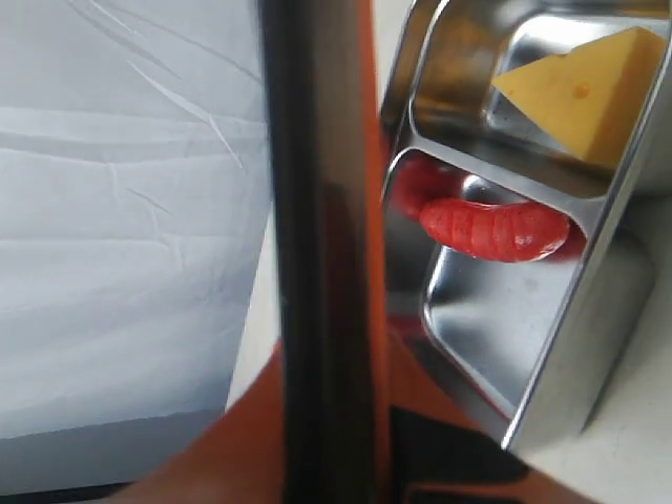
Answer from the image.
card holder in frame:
no
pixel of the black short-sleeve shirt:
not in the image
depth reading for pixel (553, 203):
202 mm
pixel of the sausage:
(495, 228)
depth gap pixel (486, 77) vs the divider at (495, 168):
52 mm
